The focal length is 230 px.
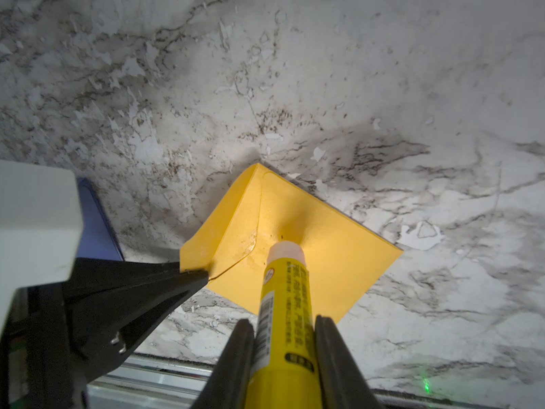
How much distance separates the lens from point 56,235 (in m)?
0.075

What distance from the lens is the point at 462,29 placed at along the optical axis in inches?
4.00

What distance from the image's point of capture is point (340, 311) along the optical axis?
177mm

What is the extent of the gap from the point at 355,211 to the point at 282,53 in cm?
9.6

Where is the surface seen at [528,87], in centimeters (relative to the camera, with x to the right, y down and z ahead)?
(12.1, -5.2, 10.4)

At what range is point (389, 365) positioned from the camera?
194mm

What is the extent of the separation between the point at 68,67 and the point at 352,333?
0.271 meters

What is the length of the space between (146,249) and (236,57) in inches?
6.31

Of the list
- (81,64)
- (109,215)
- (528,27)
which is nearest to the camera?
(528,27)

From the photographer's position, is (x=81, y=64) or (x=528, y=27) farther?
(x=81, y=64)

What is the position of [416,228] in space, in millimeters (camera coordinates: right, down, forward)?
(92, 14, 142)

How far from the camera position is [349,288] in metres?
0.167

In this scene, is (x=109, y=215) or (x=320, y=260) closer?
(x=320, y=260)

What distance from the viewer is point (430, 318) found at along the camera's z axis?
166mm

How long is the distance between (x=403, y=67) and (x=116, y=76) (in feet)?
0.548

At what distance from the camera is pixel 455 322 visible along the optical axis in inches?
6.44

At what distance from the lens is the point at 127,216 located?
18.9 cm

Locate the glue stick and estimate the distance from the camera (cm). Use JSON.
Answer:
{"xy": [284, 283], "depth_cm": 9.1}
